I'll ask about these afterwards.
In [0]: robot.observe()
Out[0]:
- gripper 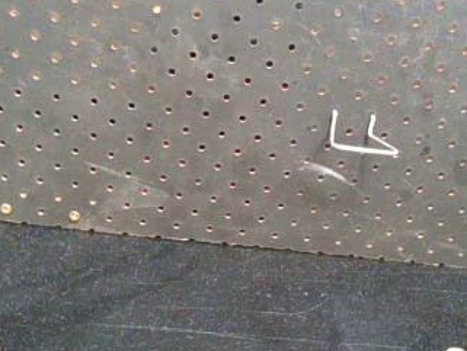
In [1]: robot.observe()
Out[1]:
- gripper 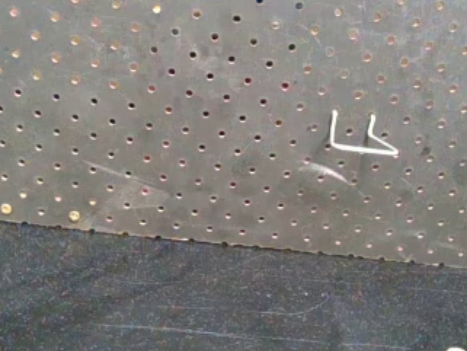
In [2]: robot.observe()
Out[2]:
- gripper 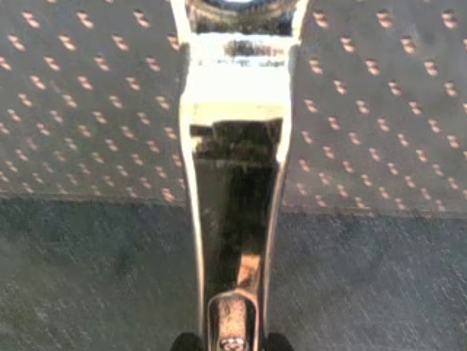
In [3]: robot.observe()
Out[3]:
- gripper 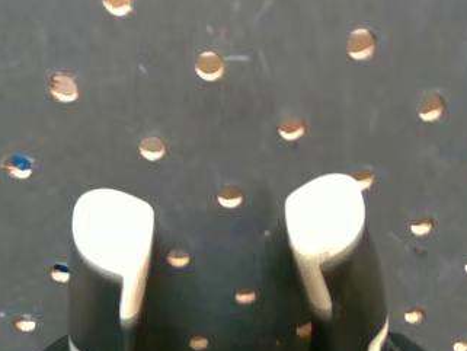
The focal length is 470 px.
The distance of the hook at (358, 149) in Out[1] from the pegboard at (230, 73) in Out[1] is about 10.4 cm.
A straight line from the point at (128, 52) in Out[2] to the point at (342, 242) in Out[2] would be 19.0 cm long.
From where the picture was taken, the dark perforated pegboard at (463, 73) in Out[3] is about 8.6 cm away.
